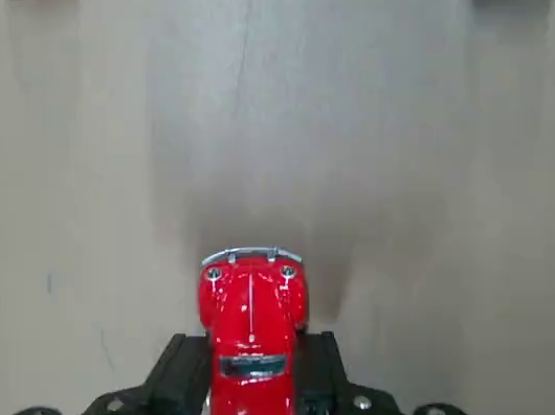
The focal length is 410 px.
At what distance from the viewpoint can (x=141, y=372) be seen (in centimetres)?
19.3

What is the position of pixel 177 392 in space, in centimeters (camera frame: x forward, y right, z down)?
(10.5, -2.7, 4.9)

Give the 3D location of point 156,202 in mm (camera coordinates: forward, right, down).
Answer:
(185, -55, -2)

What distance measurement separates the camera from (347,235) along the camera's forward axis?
18.4cm

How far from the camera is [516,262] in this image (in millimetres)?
182

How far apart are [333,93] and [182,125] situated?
68 millimetres

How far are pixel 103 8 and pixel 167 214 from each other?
0.308 feet

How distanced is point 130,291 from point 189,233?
4.0 cm

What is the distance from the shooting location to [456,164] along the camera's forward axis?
17.9 centimetres

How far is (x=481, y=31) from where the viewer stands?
174 mm

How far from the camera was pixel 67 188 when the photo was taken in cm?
18.6

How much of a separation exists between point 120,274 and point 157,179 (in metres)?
0.05

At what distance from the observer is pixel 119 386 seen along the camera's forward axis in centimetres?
19.4

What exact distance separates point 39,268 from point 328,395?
0.506ft

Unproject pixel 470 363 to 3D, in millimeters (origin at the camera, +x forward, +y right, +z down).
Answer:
(186, 91, 74)

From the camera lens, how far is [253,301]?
0.14 metres

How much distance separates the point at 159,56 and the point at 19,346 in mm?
154

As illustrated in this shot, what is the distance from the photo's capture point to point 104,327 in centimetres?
19.2
